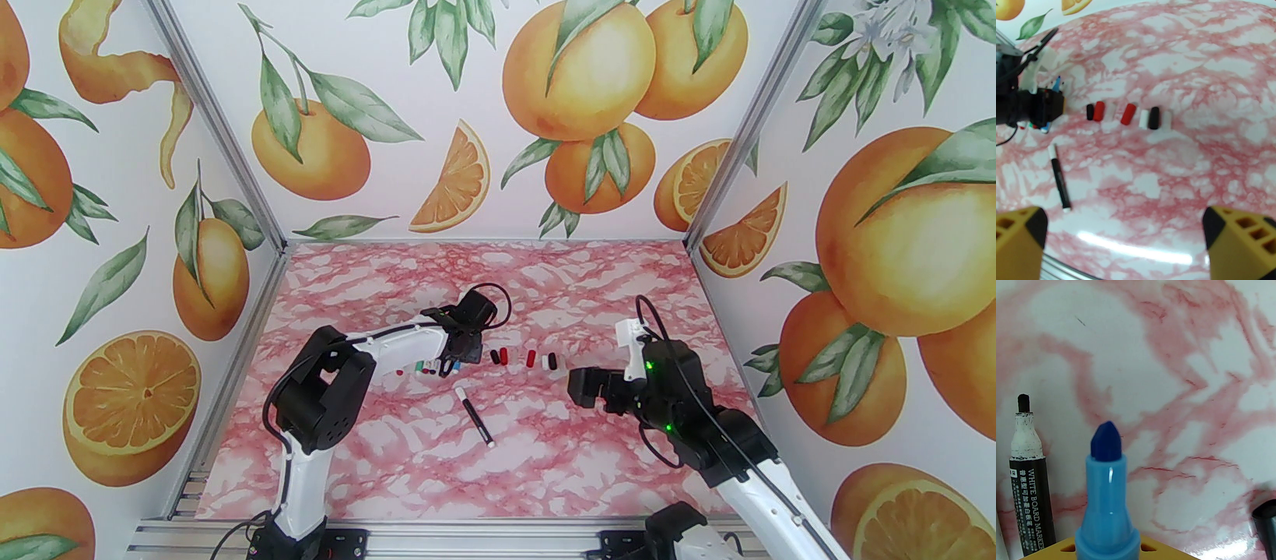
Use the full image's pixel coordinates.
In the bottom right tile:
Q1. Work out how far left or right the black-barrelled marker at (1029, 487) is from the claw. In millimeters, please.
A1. 24 millimeters to the left

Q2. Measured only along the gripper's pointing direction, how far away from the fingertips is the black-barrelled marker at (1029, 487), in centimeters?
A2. 1.0 centimeters

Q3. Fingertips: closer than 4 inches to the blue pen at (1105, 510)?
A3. Yes

